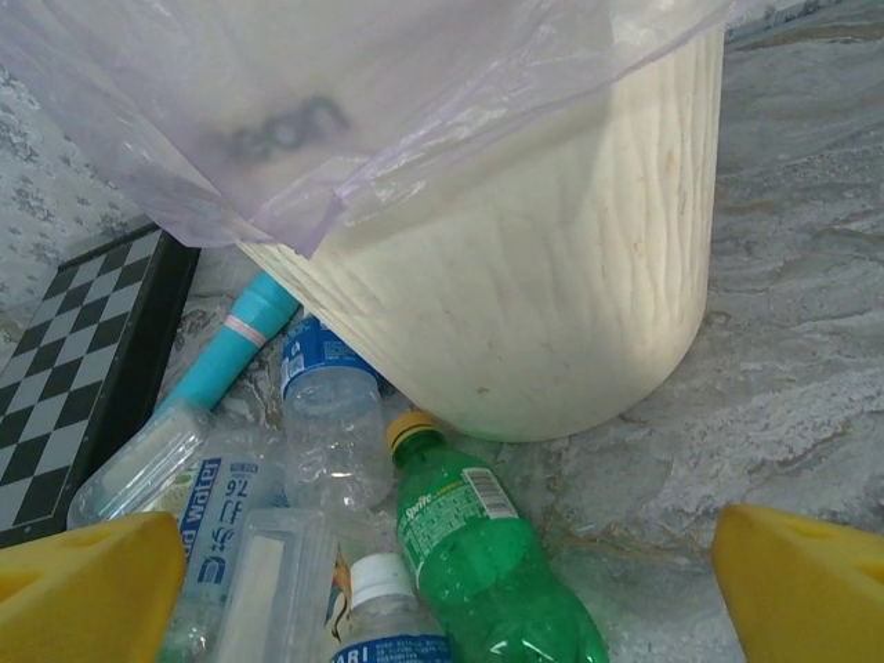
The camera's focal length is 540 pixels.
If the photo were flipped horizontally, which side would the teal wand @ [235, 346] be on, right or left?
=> Right.
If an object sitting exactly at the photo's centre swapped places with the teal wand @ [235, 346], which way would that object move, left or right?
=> Left.
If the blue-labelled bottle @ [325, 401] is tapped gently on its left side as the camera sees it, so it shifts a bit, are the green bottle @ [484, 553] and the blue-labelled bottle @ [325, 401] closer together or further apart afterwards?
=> Closer together.
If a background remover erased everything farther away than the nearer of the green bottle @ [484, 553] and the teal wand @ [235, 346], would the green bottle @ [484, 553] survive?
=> Yes.
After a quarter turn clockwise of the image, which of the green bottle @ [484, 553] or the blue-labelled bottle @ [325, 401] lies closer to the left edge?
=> The green bottle.
